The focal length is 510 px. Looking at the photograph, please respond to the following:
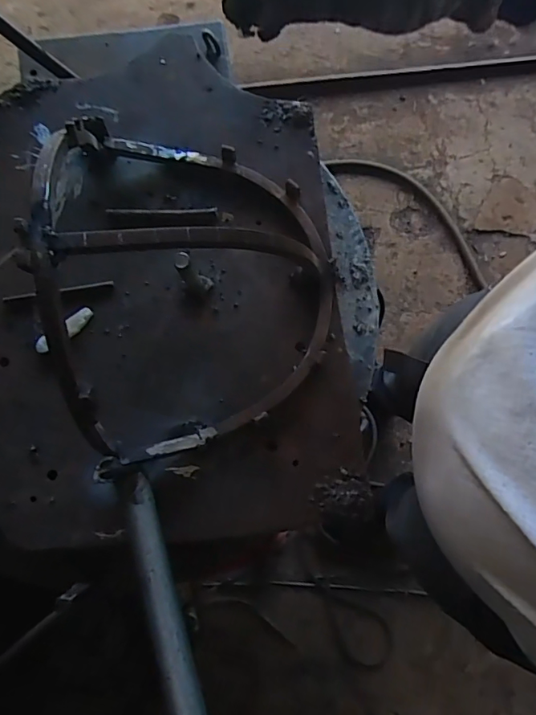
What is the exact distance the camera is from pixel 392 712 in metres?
1.11

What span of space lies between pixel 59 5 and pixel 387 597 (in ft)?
5.98

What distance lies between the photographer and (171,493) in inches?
14.63

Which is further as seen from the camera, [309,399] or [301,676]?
[301,676]

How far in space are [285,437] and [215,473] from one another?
0.06m

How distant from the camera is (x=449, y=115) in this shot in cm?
138.3

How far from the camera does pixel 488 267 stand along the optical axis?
1306 mm

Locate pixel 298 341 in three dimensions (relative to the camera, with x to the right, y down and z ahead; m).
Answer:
(0.024, -0.013, 0.393)

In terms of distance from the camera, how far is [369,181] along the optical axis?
4.348 ft

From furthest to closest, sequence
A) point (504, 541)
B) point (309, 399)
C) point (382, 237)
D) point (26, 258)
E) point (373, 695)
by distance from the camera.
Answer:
point (382, 237)
point (373, 695)
point (309, 399)
point (26, 258)
point (504, 541)

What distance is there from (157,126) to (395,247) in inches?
38.44

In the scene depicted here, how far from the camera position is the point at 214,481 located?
0.38 metres

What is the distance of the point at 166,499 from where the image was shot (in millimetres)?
370

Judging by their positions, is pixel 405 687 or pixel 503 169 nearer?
pixel 405 687

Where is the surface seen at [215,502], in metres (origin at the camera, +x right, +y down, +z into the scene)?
(-0.039, 0.107, 0.372)

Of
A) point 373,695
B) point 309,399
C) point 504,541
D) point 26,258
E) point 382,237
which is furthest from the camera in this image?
point 382,237

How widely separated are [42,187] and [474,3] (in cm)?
26.7

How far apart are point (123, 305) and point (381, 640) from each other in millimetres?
1068

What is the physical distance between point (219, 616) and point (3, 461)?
2.874 ft

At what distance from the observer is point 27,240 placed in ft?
0.92

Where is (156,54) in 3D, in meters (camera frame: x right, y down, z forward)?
(-0.097, -0.265, 0.441)

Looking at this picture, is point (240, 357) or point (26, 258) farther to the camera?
point (240, 357)

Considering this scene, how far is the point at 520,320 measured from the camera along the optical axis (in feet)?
0.80
